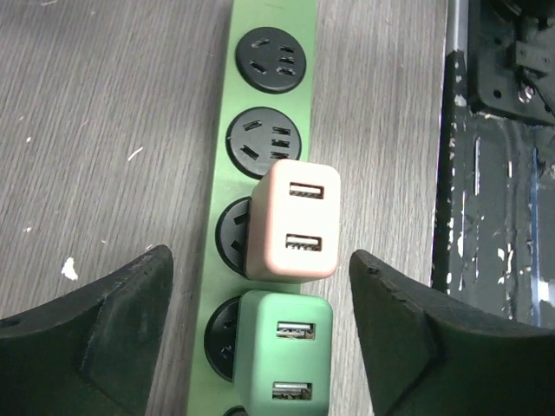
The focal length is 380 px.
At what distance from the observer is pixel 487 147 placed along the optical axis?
0.248 metres

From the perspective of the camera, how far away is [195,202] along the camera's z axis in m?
0.194

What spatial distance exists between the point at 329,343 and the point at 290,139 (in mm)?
98

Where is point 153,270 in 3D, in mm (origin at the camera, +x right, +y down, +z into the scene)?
(-41, 21, 122)

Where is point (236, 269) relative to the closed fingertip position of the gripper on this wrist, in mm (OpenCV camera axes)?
(-11, 8, 13)

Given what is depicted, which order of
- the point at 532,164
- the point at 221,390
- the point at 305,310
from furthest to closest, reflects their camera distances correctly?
the point at 532,164, the point at 221,390, the point at 305,310

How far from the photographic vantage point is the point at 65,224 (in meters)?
0.176

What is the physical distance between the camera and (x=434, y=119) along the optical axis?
243mm

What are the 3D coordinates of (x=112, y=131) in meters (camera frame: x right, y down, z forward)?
(-0.085, -0.040, 0.190)

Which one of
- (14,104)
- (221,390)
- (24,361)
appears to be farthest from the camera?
(14,104)

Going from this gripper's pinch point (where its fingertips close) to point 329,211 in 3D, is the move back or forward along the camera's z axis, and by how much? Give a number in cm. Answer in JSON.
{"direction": "back", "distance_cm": 2.1}

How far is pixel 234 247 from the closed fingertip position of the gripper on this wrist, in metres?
0.021

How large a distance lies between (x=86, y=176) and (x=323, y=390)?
147mm

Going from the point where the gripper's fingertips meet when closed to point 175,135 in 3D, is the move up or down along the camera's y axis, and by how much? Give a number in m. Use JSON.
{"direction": "up", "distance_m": 0.057}

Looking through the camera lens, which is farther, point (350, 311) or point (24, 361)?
point (350, 311)

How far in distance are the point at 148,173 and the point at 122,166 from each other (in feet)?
0.044

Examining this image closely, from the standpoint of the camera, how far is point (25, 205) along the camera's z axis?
173 mm

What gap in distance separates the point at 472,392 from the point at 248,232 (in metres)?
0.108

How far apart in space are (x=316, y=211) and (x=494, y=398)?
76 millimetres

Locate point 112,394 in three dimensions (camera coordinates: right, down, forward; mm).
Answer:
(-41, 46, 90)

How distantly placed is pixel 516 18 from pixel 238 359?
28.4cm

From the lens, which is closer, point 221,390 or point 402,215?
point 221,390

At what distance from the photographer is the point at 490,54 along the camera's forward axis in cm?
25.3

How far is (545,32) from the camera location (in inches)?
10.49

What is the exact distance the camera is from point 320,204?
0.128 meters

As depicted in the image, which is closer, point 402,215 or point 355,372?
point 355,372

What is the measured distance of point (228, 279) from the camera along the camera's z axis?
16.2 cm
